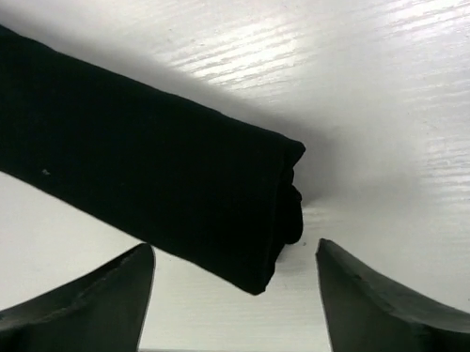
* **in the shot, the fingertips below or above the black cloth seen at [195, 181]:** below
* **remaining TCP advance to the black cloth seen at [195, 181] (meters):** 0.04
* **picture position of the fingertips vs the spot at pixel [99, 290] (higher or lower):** higher
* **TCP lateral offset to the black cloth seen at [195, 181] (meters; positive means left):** +0.02
